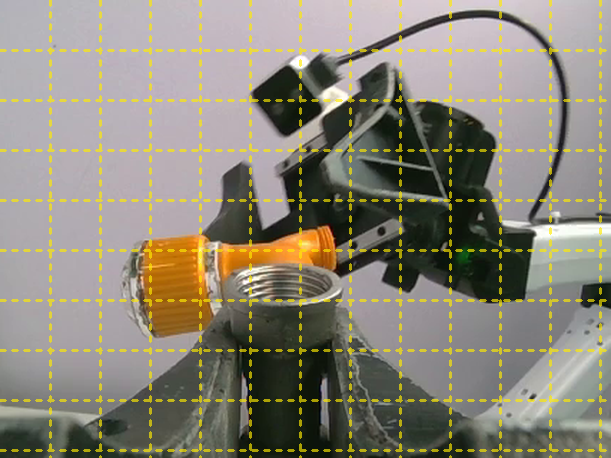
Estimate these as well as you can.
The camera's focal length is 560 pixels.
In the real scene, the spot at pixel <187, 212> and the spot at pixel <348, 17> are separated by 14 inches, point to point.
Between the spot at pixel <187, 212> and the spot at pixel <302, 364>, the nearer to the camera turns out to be the spot at pixel <302, 364>.
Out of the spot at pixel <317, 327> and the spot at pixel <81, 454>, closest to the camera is the spot at pixel <81, 454>.
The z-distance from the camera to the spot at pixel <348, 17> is 30 inches.
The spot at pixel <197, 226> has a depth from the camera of 33 inches.
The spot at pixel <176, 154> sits 32 inches from the camera.
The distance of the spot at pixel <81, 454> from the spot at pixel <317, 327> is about 3 inches.
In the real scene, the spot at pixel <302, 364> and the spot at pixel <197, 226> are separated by 29 inches, point to point.
